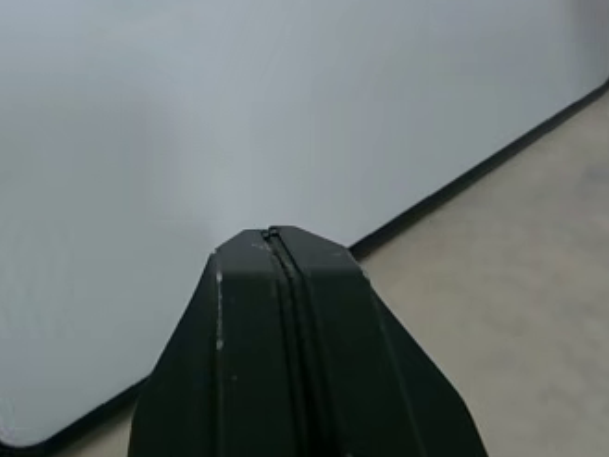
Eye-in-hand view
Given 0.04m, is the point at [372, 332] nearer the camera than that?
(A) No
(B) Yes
A
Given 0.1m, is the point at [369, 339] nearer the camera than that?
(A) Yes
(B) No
A
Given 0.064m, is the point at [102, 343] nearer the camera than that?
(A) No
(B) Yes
A
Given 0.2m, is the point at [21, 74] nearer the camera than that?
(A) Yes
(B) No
A
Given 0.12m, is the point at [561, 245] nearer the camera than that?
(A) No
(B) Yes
A
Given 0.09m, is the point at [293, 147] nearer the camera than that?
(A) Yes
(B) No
B
